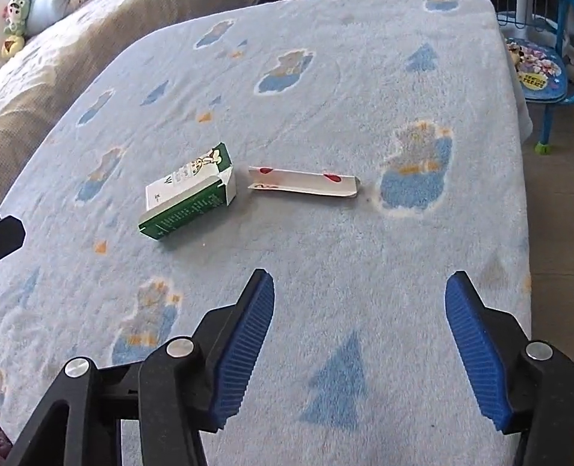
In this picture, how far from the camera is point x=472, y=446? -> 5.6 inches.
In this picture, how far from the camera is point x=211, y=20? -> 22.4 inches.
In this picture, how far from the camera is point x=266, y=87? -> 14.6 inches.
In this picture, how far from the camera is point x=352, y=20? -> 16.0 inches.
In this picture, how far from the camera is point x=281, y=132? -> 12.5 inches.
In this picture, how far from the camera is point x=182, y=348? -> 3.4 inches.
